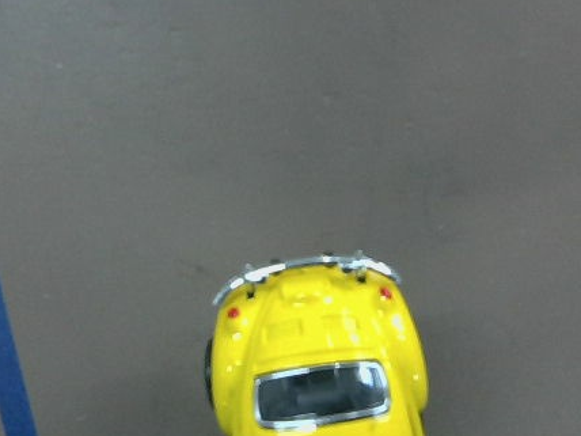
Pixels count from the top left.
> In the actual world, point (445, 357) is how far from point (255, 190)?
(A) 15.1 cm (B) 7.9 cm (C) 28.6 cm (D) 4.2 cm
B
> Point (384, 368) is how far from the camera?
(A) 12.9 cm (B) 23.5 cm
A
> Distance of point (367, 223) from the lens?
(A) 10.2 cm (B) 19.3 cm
B
